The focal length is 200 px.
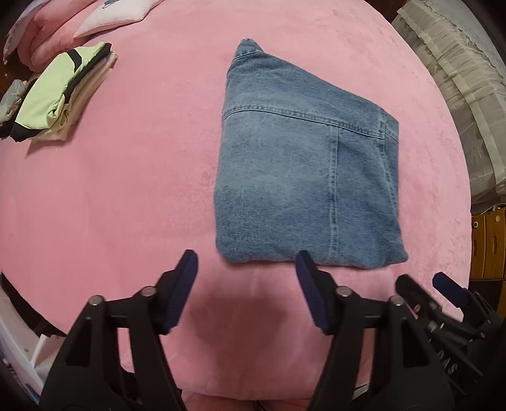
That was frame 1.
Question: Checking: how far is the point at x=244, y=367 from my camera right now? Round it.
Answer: The z-distance from the camera to the point at x=244, y=367 is 23cm.

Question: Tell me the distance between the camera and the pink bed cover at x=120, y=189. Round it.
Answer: In this image, the depth of the pink bed cover at x=120, y=189 is roughly 31cm.

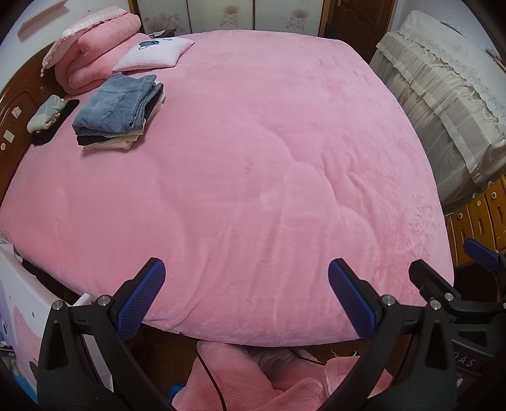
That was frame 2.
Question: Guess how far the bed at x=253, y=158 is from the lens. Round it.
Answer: The camera is separated from the bed at x=253, y=158 by 63cm.

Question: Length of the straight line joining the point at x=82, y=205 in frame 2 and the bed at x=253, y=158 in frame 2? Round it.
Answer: Going straight from the point at x=82, y=205 in frame 2 to the bed at x=253, y=158 in frame 2 covers 68cm.

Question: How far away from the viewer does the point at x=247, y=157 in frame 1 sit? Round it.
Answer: The depth of the point at x=247, y=157 in frame 1 is 24cm.

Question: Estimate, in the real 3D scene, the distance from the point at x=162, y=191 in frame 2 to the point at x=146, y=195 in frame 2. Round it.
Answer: The actual distance between the point at x=162, y=191 in frame 2 and the point at x=146, y=195 in frame 2 is close to 6cm.

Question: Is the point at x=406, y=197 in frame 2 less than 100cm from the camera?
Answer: Yes.

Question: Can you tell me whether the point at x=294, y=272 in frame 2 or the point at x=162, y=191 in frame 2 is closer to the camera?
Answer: Looking at the point at x=294, y=272 in frame 2 and the point at x=162, y=191 in frame 2, what sits nearer the lens is the point at x=294, y=272 in frame 2.

